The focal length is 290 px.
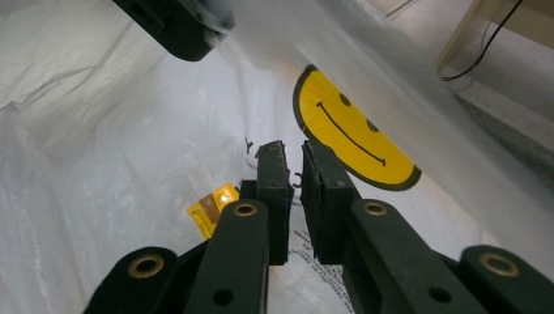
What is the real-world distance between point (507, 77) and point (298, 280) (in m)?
1.659

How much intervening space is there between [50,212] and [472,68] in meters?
1.741

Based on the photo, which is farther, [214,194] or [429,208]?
[429,208]

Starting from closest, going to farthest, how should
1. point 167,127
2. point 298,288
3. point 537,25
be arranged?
1. point 298,288
2. point 167,127
3. point 537,25

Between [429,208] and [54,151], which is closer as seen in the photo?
[429,208]

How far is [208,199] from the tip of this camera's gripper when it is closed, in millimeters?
128

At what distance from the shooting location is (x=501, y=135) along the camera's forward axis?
1.228 m

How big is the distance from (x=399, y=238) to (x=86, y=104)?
18.69 inches

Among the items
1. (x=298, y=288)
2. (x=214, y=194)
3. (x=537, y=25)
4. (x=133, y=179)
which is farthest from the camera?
(x=537, y=25)

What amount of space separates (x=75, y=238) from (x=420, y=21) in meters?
1.650

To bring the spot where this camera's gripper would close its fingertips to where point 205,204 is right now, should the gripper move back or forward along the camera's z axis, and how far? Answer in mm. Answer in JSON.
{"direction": "forward", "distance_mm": 107}

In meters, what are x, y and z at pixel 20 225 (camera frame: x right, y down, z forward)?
(-0.291, 0.078, 0.321)

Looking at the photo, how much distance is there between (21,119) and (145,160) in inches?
7.95

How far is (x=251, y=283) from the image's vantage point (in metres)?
0.049

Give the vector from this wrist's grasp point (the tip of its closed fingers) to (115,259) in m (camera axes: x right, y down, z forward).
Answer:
(-0.179, 0.103, 0.187)

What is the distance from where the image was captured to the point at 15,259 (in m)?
0.300

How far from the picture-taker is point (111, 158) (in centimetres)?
36.9

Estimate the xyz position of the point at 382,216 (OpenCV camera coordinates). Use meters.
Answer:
(0.026, 0.015, 0.069)

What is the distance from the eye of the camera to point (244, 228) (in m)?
0.065

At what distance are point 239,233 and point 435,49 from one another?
1717 millimetres

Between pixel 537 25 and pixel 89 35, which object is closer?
pixel 89 35

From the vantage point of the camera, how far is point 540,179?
1099 mm

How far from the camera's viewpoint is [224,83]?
0.433m

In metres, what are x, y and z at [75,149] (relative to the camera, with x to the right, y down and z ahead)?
(-0.267, -0.009, 0.375)

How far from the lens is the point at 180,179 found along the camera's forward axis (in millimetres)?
351

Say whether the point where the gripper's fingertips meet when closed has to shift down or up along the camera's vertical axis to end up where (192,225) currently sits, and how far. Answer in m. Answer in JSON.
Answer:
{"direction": "down", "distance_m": 0.071}

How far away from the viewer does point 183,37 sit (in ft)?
0.363
